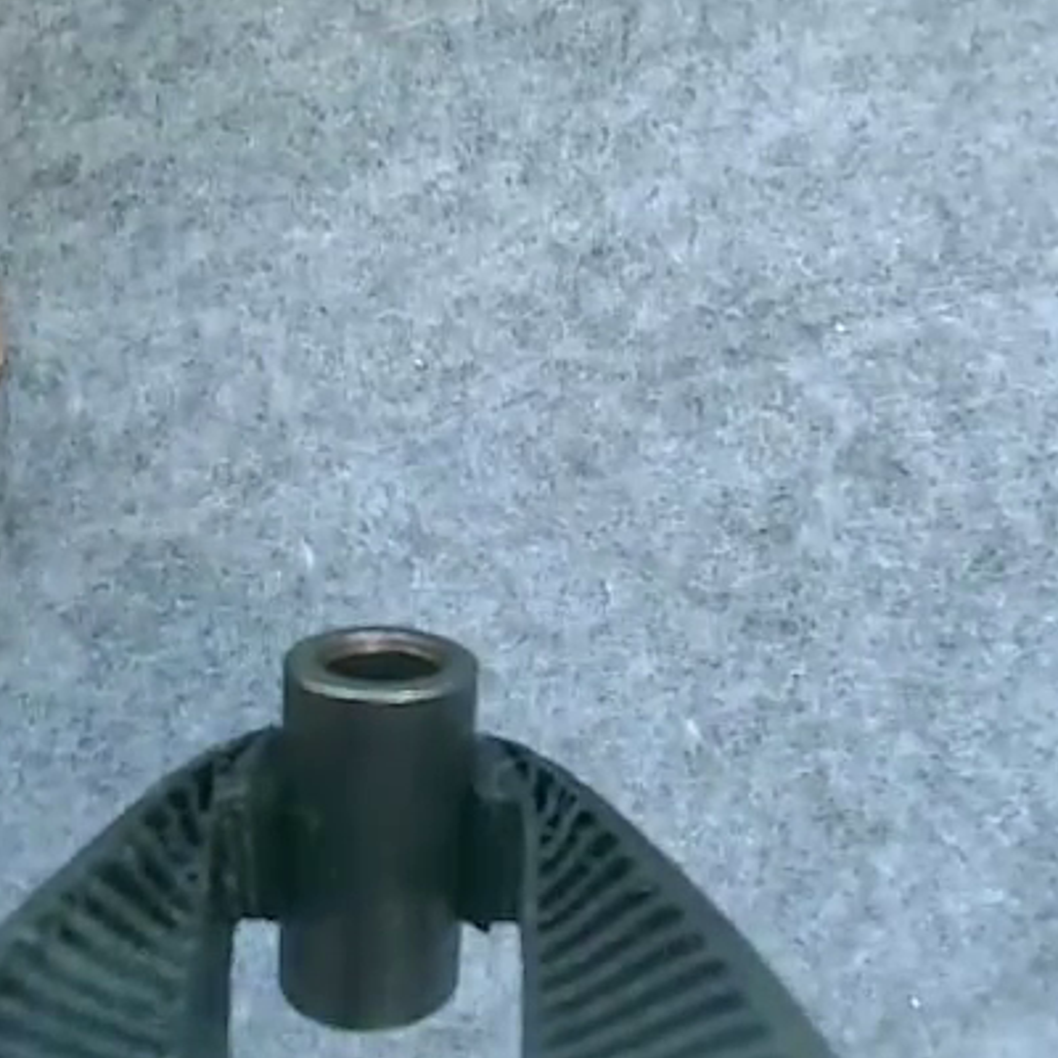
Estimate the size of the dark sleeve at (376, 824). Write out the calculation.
True size ≈ 4.0 cm
Edges: (376, 628), (376, 1027)
Apparent size = 1027 - 628 = 399 px
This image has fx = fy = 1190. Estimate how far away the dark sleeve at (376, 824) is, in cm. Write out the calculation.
Distance from the camera = focal length · true size / apparent size = 1190 · 4.0 / 399 = 11.9 cm
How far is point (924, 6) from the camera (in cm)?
18.6
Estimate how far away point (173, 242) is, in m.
0.196
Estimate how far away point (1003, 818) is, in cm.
16.4
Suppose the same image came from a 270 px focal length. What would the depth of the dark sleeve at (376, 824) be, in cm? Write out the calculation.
Distance from the camera = focal length · true size / apparent size = 270 · 4.0 / 399 = 2.7 cm
